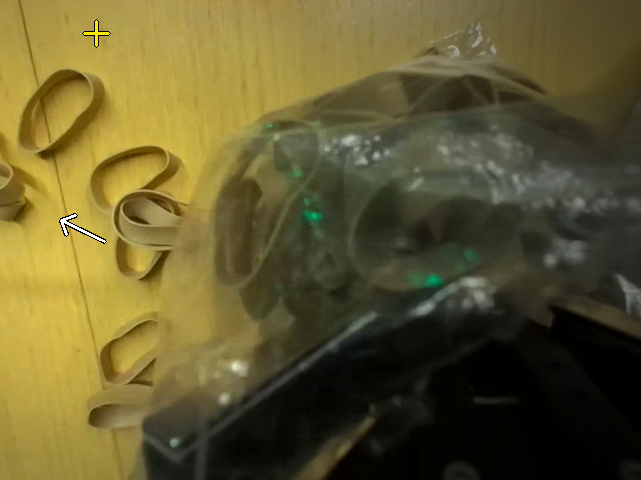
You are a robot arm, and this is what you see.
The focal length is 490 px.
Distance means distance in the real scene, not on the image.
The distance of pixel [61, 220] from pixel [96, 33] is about 10.5 cm.
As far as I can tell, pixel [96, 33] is 25.8 cm from the camera.
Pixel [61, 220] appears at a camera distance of 28.7 cm.
